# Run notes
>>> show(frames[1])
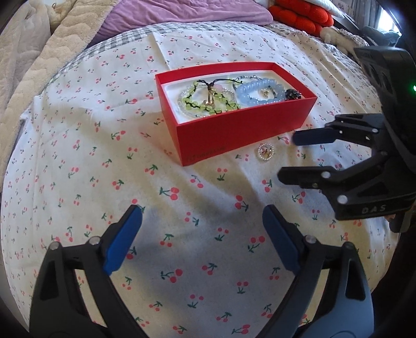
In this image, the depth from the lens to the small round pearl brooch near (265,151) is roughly 16.9 cm.
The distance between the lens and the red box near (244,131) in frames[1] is 14.9 cm.
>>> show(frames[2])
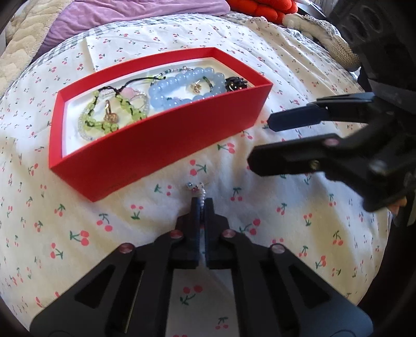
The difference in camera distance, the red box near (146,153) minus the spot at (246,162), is -3.7 cm.
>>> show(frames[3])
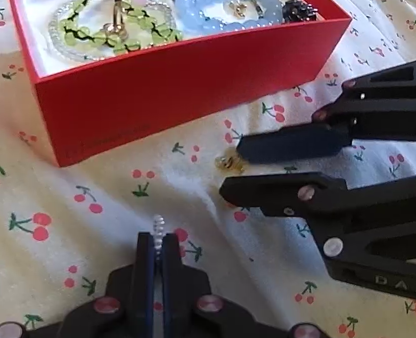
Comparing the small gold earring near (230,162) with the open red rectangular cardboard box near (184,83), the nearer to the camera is the open red rectangular cardboard box.
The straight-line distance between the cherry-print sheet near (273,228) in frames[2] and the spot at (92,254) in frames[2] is 14.2 cm.
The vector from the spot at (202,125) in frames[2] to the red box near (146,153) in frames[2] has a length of 4.4 cm.
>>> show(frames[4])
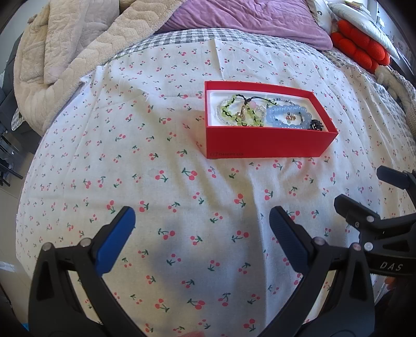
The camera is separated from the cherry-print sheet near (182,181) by 18.5 cm.
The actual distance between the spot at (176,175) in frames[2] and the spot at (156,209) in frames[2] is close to 3.2 cm.
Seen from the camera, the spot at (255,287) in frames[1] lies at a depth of 10.2 cm.
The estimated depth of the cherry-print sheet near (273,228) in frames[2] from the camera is 11.3 cm.
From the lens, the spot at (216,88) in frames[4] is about 20.8 cm away.
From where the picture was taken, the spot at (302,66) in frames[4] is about 30.0 cm away.
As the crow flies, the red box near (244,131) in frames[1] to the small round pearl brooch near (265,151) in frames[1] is 4.0 cm.
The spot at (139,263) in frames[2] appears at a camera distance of 6.2 cm.
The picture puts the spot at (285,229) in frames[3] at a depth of 14.9 cm.
